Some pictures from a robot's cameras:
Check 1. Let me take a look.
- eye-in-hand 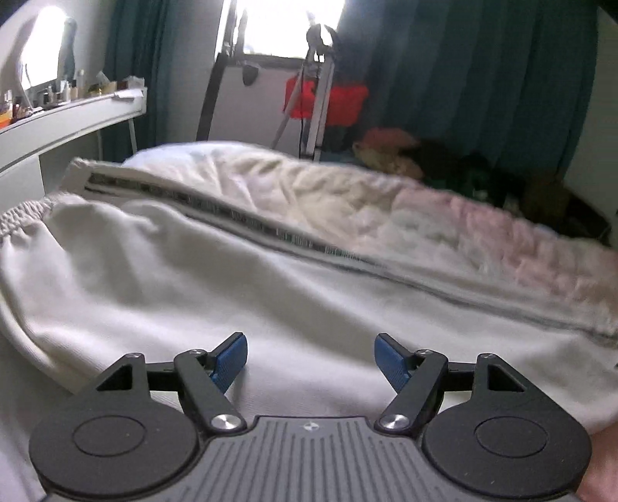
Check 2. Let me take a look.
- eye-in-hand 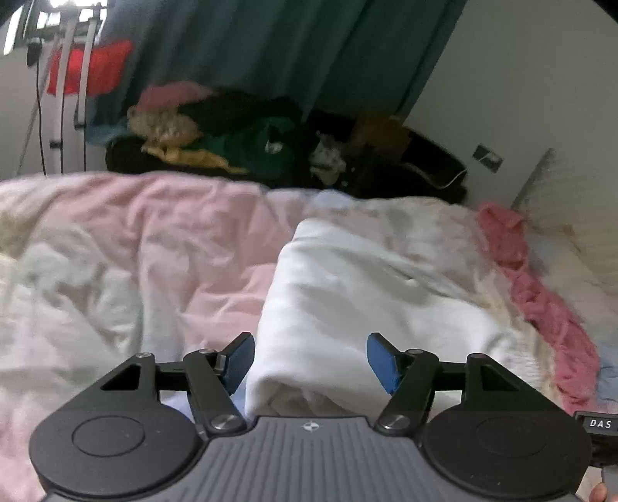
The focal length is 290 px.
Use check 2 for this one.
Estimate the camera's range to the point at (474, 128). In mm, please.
1198 millimeters
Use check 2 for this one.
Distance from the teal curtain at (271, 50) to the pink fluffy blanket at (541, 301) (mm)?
1405 millimeters
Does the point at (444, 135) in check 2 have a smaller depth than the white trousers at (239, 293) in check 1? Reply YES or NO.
NO
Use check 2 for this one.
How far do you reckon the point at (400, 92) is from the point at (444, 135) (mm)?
350 millimeters
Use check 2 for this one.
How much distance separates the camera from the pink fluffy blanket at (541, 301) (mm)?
577 millimeters
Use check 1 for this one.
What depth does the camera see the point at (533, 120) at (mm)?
1144 millimeters
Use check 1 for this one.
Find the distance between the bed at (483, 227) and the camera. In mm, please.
508 millimeters
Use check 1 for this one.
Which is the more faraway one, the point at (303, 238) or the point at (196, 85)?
the point at (196, 85)
